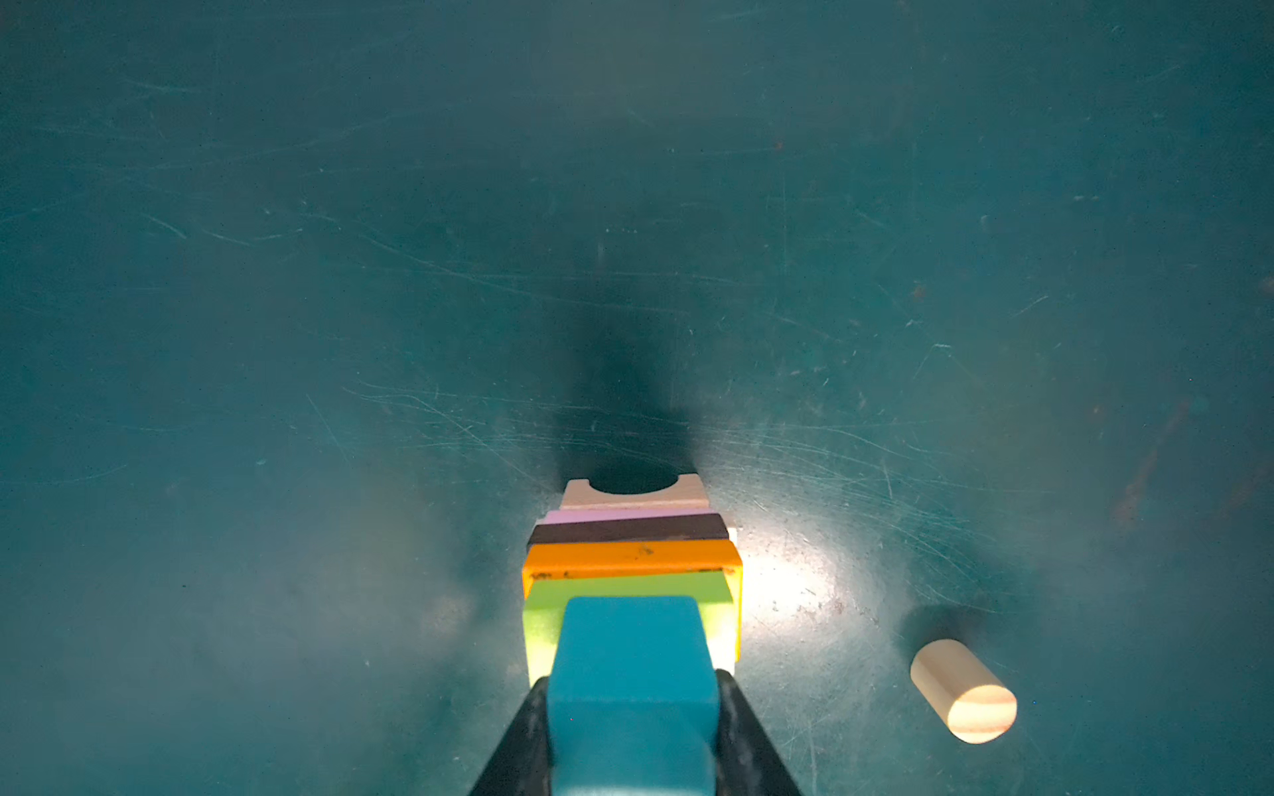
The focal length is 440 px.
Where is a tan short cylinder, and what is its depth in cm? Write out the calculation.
Pixel: (975, 706)
Endpoints: (938, 714), (986, 668)
Size in the image = sqrt((986 - 938)^2 + (714 - 668)^2) = 66 px
Actual size ≈ 3.0 cm
Distance from the camera = focal length * actual size / size in the image = 440 * 3.0 / 66 = 20.0 cm
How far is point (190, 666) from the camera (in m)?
0.232
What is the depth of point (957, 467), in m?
0.201
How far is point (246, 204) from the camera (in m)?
0.174
